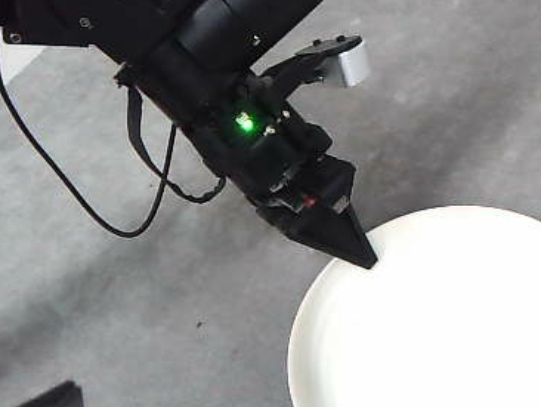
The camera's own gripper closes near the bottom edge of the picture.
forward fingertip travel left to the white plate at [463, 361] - 0.26 m
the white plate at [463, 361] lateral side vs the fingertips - right
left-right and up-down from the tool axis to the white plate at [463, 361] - 0.09 m to the right, then 0.15 m down
